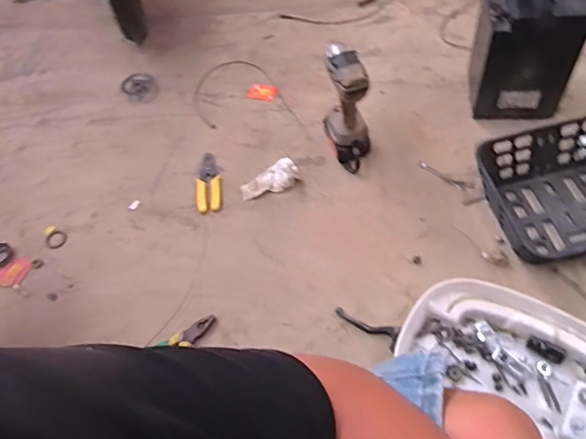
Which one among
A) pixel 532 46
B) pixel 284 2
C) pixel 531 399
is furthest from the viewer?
pixel 284 2

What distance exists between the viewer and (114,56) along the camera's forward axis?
4.540ft

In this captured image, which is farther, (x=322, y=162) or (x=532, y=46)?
(x=322, y=162)

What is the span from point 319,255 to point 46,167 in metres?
0.68

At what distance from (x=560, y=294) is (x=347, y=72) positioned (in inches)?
22.16

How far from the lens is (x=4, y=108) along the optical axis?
4.207 feet

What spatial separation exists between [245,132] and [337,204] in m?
0.29

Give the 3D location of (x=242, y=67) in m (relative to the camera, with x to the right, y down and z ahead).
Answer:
(-0.132, -0.406, 1.311)

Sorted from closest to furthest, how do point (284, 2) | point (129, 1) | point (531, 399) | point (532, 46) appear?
1. point (531, 399)
2. point (532, 46)
3. point (129, 1)
4. point (284, 2)

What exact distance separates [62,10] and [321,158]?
97.0 centimetres

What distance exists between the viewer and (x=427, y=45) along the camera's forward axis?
131.0 cm

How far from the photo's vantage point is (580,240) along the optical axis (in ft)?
3.03

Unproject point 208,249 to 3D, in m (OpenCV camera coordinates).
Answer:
(-0.172, 0.063, 1.015)

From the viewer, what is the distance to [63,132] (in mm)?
1227

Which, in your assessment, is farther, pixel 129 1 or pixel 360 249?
pixel 129 1

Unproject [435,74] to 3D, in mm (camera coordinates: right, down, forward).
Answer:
(364, -372, 1248)

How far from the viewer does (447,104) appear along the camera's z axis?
1189 millimetres

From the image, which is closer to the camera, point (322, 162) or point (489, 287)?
point (489, 287)

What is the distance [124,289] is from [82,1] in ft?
3.32

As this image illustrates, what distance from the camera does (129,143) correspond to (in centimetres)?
119.3

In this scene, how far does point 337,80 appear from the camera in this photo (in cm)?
89.7

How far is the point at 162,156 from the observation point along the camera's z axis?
1.14 metres

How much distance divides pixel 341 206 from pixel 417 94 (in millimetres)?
393
